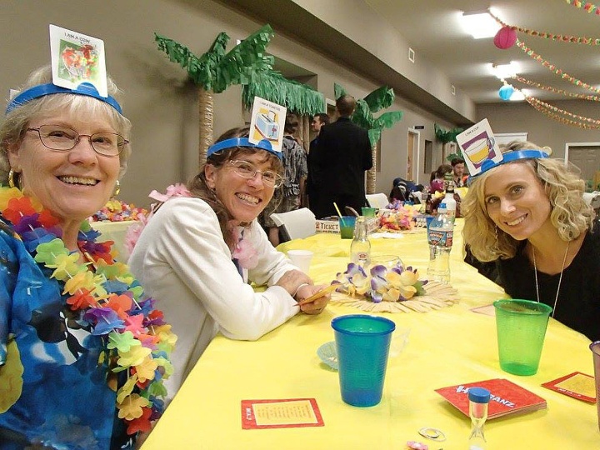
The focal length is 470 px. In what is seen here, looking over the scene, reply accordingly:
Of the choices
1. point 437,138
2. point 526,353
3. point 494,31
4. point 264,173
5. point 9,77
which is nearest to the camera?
point 526,353

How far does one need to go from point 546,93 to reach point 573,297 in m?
11.8

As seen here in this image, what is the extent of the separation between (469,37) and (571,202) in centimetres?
646

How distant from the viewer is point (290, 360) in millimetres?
991

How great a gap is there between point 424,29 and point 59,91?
6.81 meters

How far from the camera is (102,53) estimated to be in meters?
1.09

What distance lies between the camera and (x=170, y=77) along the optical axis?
3.70 metres

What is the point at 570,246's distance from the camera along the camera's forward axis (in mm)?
1495

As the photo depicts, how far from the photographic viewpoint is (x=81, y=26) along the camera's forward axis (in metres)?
2.93

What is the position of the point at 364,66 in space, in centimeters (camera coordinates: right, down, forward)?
(95, -234, 686)

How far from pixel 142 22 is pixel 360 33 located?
10.2 feet

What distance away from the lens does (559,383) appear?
88cm

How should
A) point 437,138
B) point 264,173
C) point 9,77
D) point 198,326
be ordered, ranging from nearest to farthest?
point 198,326
point 264,173
point 9,77
point 437,138

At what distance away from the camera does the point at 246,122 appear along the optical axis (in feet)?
16.4

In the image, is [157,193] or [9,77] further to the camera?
[9,77]

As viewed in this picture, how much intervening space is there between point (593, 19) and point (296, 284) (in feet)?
21.7

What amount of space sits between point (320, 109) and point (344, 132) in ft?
4.69

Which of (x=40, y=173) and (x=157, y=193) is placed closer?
(x=40, y=173)

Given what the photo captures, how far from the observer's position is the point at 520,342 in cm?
94

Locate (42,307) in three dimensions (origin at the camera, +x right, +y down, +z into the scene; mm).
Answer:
(-455, 145, 825)

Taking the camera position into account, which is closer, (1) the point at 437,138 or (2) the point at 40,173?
(2) the point at 40,173

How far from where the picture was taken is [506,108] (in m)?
13.3

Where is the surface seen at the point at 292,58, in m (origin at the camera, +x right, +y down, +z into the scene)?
(-0.09, -1.86, 5.22)
